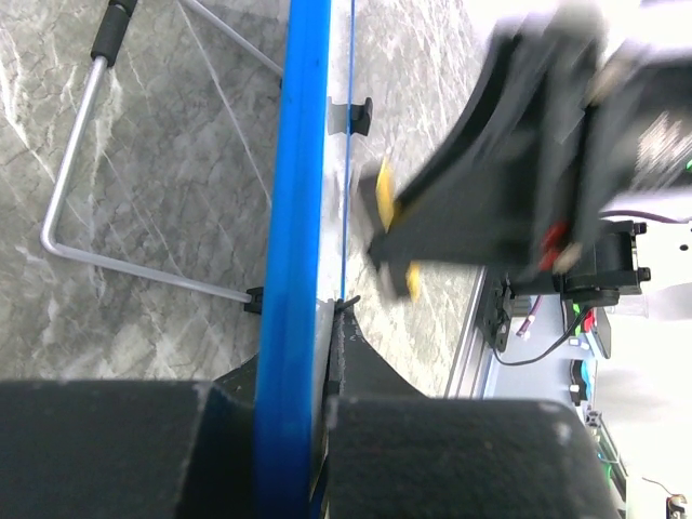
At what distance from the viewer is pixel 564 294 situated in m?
0.465

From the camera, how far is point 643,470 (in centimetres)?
97.0

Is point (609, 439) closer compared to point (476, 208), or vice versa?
point (476, 208)

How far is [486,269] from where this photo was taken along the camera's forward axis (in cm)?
20.2

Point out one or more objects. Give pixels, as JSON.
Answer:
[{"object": "bent wire leg", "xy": [51, 221]}]

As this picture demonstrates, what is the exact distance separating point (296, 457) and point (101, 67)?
8.28 inches

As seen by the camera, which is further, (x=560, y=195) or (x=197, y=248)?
(x=197, y=248)

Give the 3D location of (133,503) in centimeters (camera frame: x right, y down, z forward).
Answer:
(-1.4, 1.6, 2.8)

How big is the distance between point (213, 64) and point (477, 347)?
38.1cm

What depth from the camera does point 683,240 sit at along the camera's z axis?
1.301 feet

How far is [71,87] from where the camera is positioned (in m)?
0.186

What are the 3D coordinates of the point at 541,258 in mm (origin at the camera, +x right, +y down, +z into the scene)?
(88, -1, 189)

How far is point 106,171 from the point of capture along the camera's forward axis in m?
0.194

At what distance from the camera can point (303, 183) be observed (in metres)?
0.063

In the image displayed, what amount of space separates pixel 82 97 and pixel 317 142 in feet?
0.581

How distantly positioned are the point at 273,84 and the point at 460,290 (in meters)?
0.283

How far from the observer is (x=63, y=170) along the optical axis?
0.181 metres

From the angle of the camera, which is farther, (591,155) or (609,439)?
(609,439)
